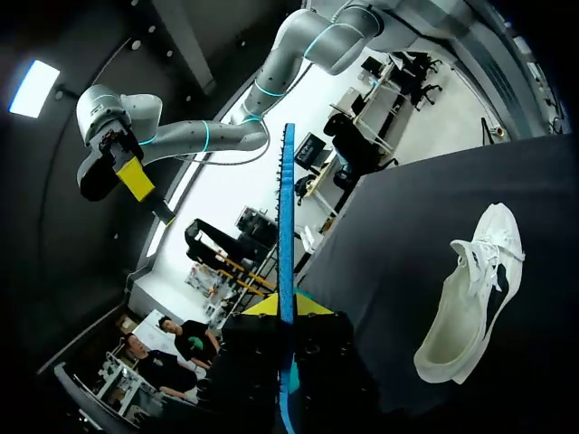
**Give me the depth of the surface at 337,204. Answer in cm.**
312 cm

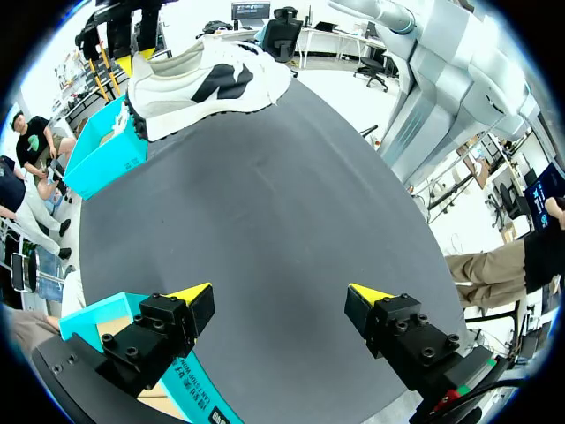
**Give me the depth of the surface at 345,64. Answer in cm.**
268 cm

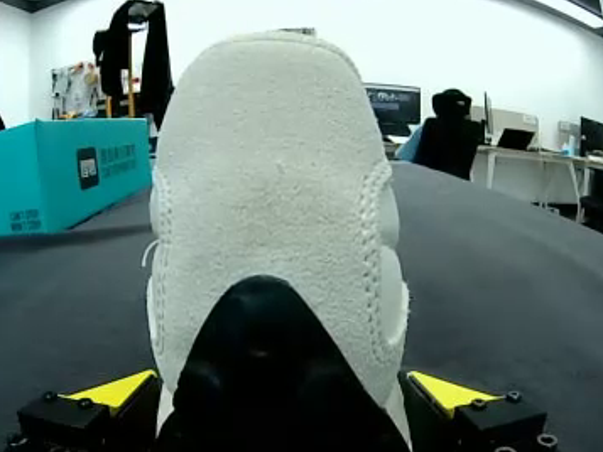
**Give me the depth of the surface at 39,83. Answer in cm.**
275 cm

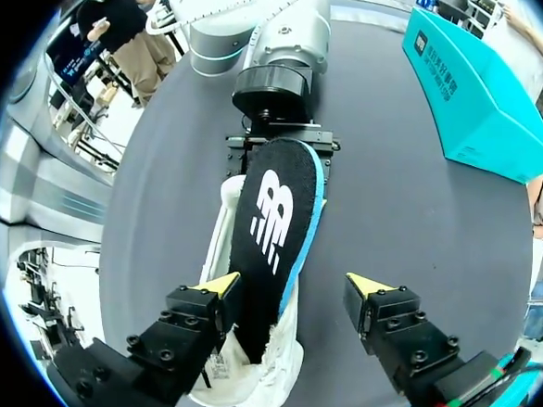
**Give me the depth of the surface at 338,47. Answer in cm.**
32 cm

